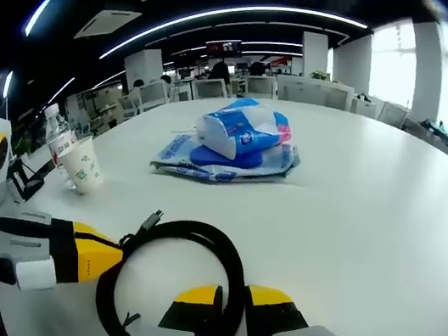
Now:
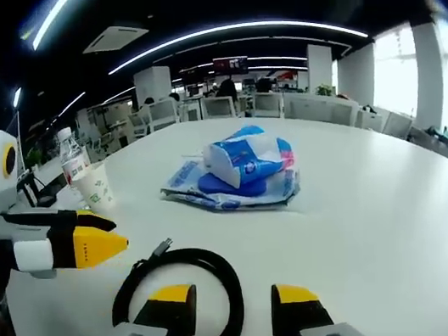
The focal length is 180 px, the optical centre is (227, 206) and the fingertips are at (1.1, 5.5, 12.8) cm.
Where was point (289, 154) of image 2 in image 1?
[286, 128]
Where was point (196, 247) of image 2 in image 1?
[189, 219]
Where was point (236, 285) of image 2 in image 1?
[236, 262]
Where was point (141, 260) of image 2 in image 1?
[127, 235]
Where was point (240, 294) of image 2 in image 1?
[241, 272]
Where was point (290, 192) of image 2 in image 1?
[289, 164]
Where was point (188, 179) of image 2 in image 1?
[180, 152]
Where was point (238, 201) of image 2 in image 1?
[233, 172]
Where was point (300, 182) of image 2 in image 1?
[299, 155]
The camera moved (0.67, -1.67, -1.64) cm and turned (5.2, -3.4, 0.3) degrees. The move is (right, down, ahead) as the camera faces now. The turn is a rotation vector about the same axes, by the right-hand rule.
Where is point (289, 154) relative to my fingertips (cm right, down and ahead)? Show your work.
In image 1: (286, 128)
Lens distortion: too large to triangulate
Estimated depth ≈ 29.7 cm
Right of the camera ≈ 11.0 cm
Down from the camera ≈ -9.3 cm
From the fingertips = (right, down, depth) − fingertips = (11.0, -9.3, 29.7) − (1.1, 5.5, 12.8) = (9.9, -14.8, 16.9) cm
Between the fingers? no
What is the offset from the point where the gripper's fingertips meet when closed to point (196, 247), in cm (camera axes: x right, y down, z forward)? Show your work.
In image 1: (189, 219)
Lens distortion: too large to triangulate
Estimated depth ≈ 20.6 cm
Right of the camera ≈ -3.7 cm
Down from the camera ≈ 4.8 cm
From the fingertips = (right, down, depth) − fingertips = (-3.7, 4.8, 20.6) − (1.1, 5.5, 12.8) = (-4.8, -0.7, 7.8) cm
Between the fingers? no
